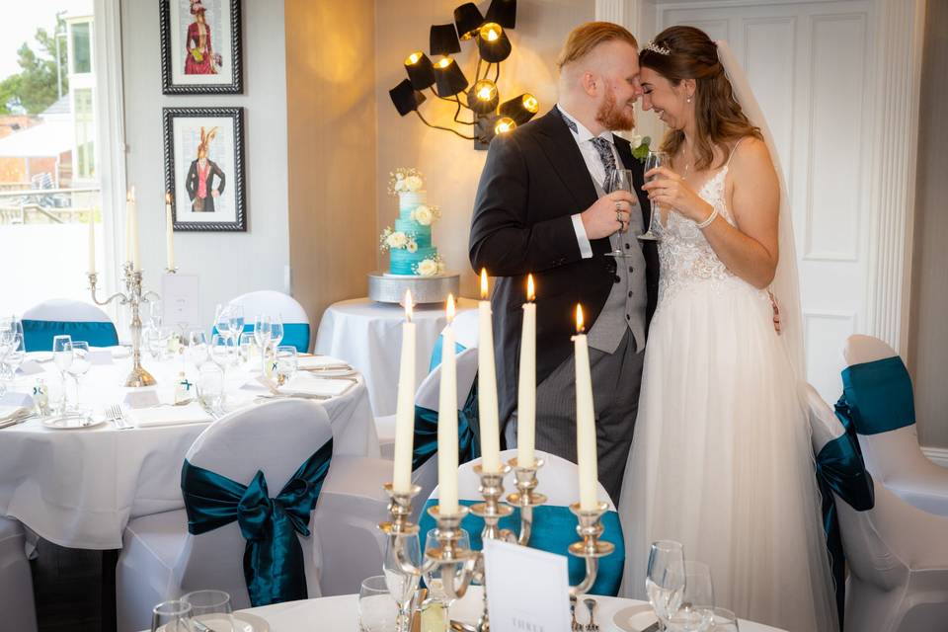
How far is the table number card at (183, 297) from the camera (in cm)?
333.6
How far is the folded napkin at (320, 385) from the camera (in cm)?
329.3
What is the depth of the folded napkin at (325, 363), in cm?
371.3
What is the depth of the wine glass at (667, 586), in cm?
134.7
